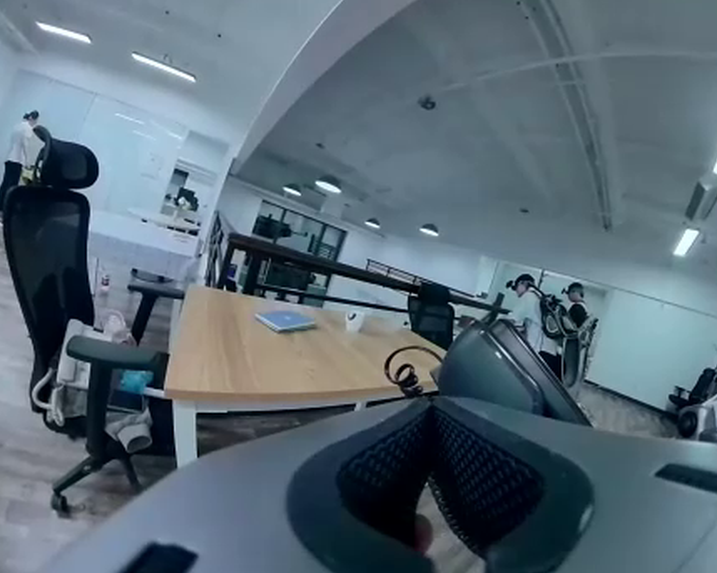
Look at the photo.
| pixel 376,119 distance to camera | 12 ft |
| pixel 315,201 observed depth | 21 ft |
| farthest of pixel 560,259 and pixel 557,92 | pixel 560,259 |
